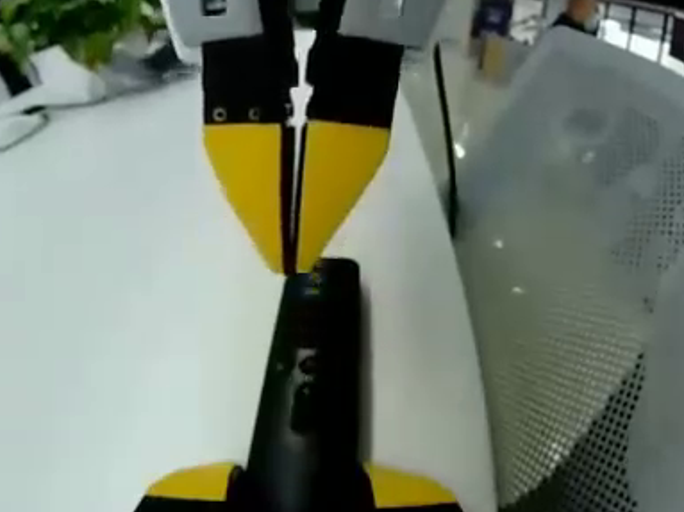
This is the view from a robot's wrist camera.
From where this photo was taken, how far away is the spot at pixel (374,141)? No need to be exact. About 9cm.
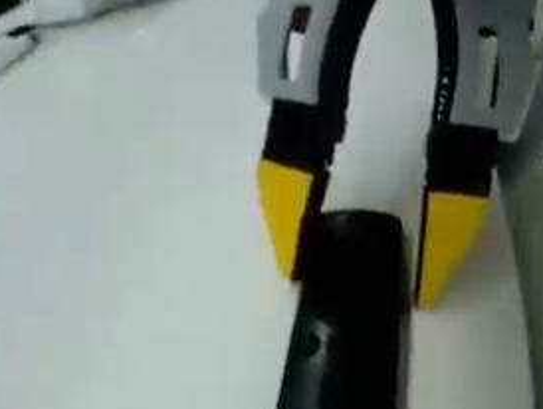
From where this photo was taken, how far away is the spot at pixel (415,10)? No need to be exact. About 44cm.
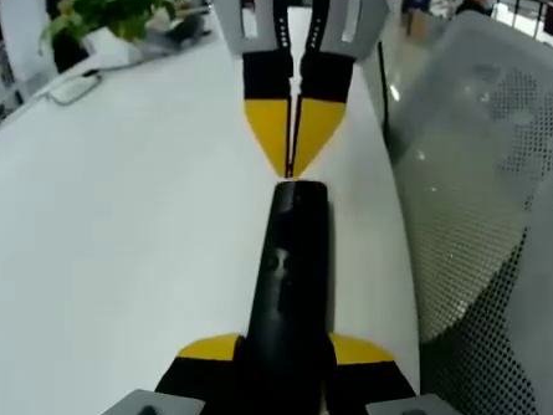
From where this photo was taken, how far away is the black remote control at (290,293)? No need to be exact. About 13cm.
